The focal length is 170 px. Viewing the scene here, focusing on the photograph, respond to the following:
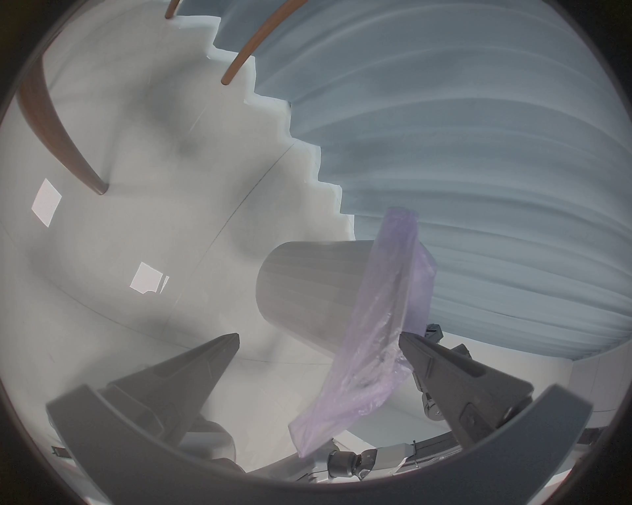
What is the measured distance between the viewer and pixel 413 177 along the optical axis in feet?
1.32

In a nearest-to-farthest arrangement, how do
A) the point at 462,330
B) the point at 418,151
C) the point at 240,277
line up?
the point at 418,151
the point at 240,277
the point at 462,330

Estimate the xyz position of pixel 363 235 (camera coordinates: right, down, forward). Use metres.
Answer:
(0.252, -0.092, 0.871)

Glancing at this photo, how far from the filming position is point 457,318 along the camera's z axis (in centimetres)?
110.6

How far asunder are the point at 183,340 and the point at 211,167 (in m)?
0.48

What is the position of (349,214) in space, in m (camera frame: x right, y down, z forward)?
(0.153, -0.175, 0.748)

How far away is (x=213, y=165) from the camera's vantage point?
37.3 centimetres

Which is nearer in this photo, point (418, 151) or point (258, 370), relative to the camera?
point (418, 151)

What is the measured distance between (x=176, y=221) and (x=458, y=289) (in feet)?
4.24

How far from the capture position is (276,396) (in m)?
0.70

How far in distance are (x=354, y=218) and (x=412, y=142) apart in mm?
504

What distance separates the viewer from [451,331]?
56.06 inches

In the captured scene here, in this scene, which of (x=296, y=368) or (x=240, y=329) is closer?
(x=240, y=329)

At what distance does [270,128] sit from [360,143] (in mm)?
296

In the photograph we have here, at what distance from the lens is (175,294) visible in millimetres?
352

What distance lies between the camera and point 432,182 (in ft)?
1.41

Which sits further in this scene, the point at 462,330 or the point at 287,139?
the point at 462,330

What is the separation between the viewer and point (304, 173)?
2.007 feet

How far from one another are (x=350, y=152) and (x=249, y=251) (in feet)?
1.52

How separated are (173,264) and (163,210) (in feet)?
0.44

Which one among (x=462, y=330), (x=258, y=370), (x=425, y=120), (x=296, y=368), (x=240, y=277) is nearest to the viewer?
(x=425, y=120)

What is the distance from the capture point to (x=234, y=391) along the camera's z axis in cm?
50.7

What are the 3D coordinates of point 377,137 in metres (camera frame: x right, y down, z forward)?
(0.184, -0.346, 0.433)
